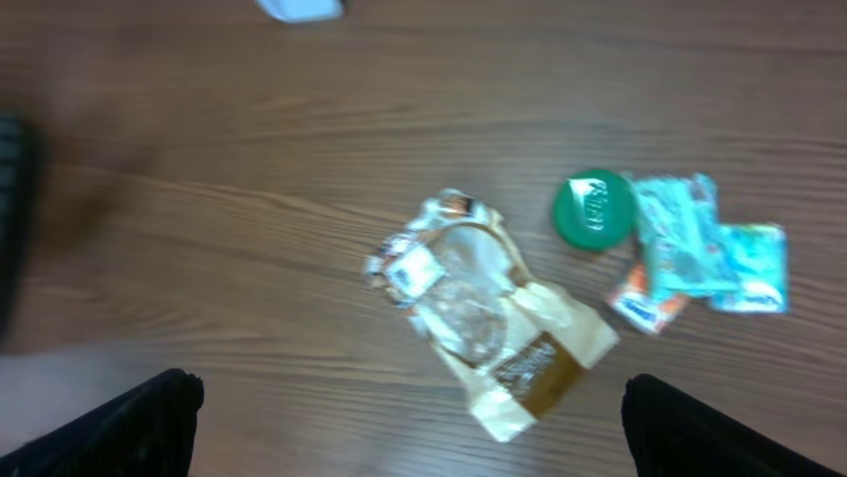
**What's the distance from the claw tips to the snack bag located at (516, 337) in cm? Just the number.**
32.3

